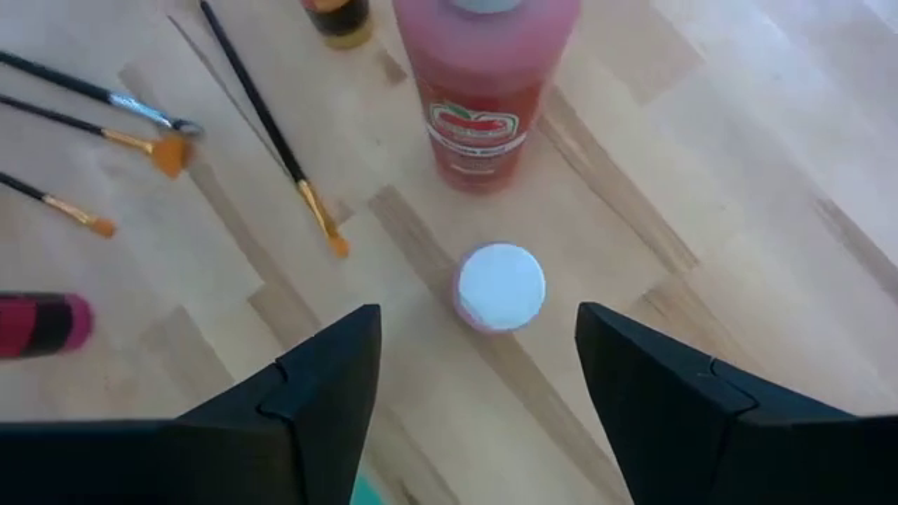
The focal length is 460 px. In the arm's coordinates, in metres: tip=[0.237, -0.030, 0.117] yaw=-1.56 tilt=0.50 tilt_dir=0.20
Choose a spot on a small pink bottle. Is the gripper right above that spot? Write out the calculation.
Small pink bottle: at (501, 286)
Where the gripper would land: (491, 322)
Gap right in the picture ≈ 0.004 m
Gap up in the picture ≈ 0.011 m
Picture right, in the arm's axes = (cos(yaw), sin(yaw)) = (cos(-1.56), sin(-1.56)) = (0.011, -1.000)
Picture up, in the arm's axes = (-sin(yaw), cos(yaw)) = (1.000, 0.011)
Move = gap right × picture right + gap up × picture up = 0.004 × (0.011, -1.000) + 0.011 × (1.000, 0.011) = (0.011, -0.004) m
Target = tip + move = (0.237, -0.030) + (0.011, -0.004) = (0.248, -0.034) m
Distance to move = √(0.011² + (-0.004)²) = 0.012 m
Lined up (within 0.02 m)? 0.012 < 0.02, so yes
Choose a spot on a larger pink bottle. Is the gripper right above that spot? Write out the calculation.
Larger pink bottle: at (483, 84)
Where the gripper would land: (491, 322)
Gap right in the picture ≈ -0.001 m
Gap up in the picture ≈ 0.064 m
Picture right, in the arm's axes = (cos(yaw), sin(yaw)) = (cos(-1.56), sin(-1.56)) = (0.011, -1.000)
Picture up, in the arm's axes = (-sin(yaw), cos(yaw)) = (1.000, 0.011)
Move = gap right × picture right + gap up × picture up = -0.001 × (0.011, -1.000) + 0.064 × (1.000, 0.011) = (0.064, 0.002) m
Target = tip + move = (0.237, -0.030) + (0.064, 0.002) = (0.301, -0.028) m
Distance to move = √(0.064² + 0.002²) = 0.064 m
Lined up (within 0.02 m)? 0.064 ≥ 0.02, so no
